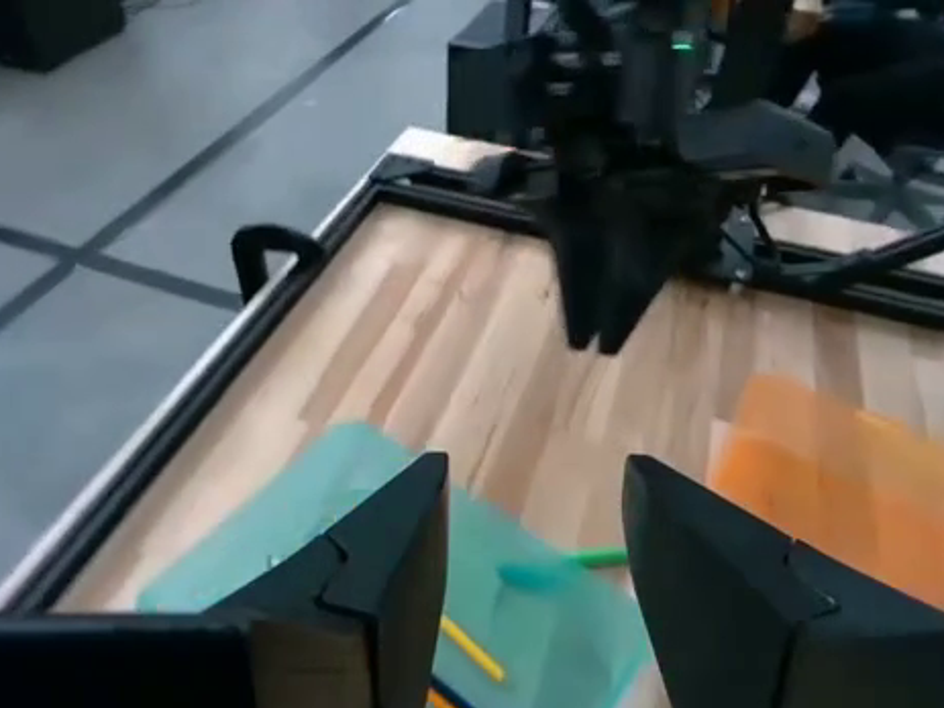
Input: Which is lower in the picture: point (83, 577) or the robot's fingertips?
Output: point (83, 577)
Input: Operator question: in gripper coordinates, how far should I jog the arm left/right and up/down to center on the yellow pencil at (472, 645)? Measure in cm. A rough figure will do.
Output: 2 centimetres to the left and 26 centimetres down
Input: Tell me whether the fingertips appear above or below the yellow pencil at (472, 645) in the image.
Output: above
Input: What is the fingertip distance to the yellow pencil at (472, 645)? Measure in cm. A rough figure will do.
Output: 36 centimetres
